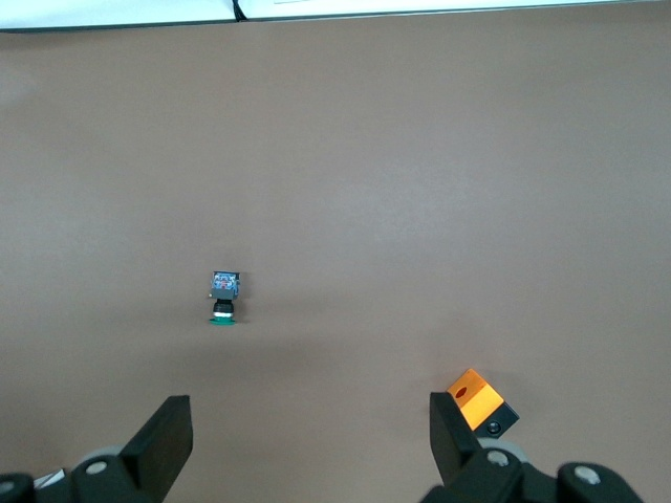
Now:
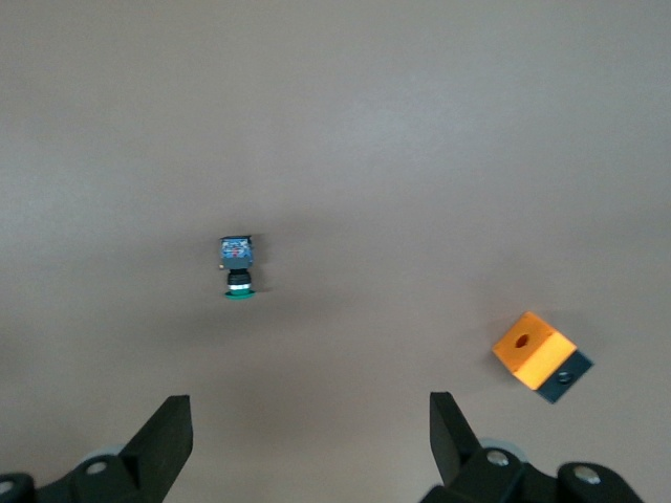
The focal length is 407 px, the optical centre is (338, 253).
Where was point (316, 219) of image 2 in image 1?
[296, 266]
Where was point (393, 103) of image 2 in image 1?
[370, 180]
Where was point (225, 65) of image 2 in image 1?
[241, 135]
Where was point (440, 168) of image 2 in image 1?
[404, 236]
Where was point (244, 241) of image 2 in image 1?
[233, 276]
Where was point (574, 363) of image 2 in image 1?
[502, 414]
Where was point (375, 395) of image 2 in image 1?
[329, 431]
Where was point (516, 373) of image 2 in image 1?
hidden
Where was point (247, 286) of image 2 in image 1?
[230, 315]
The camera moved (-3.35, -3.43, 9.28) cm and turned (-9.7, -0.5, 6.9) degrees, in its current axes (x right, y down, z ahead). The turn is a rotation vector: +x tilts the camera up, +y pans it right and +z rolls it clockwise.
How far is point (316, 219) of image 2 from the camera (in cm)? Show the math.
In image 1: (296, 266)
Lens distortion: small
Corrected for the turn = (296, 266) rotated by (9.7, 0.5, -6.9) degrees = (297, 202)
Parallax in x = 297 - 316 = -19 px
Pixels from centre = 297 - 338 = -41 px
Depth = (focal length × move right - pixels from centre × move ahead) / parallax = (407 × (-3.35) - (-41) × 9.28) / (-19) = (-1363.45 - (-380.48)) / (-19) = -982.97 / (-19) = 51.7 cm
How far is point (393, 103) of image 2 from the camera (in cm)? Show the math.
In image 1: (370, 180)
Lens distortion: small
Corrected for the turn = (370, 180) rotated by (9.7, 0.5, -6.9) degrees = (361, 102)
Parallax in x = 361 - 393 = -32 px
Pixels from centre = 361 - 338 = 23 px
Depth = (focal length × move right - pixels from centre × move ahead) / parallax = (407 × (-3.35) - 23 × 9.28) / (-32) = (-1363.45 - 213.44) / (-32) = -1576.89 / (-32) = 49.3 cm
